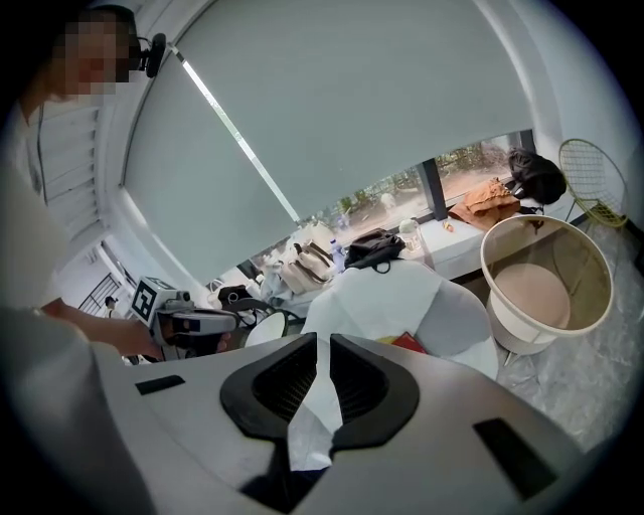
How far does the spot at pixel (359, 303) lie from the point of view of this shot? Reply in plain English. Around 68.1 cm.
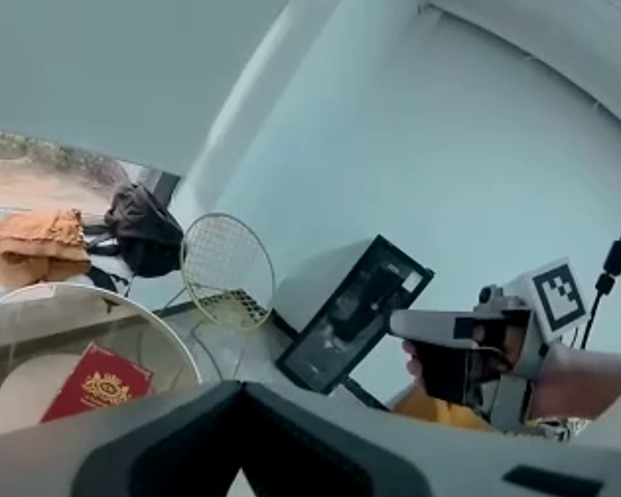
How far does the spot at pixel (407, 290) lie from the point of view of this shot? Reply in plain English. Around 169.2 cm.
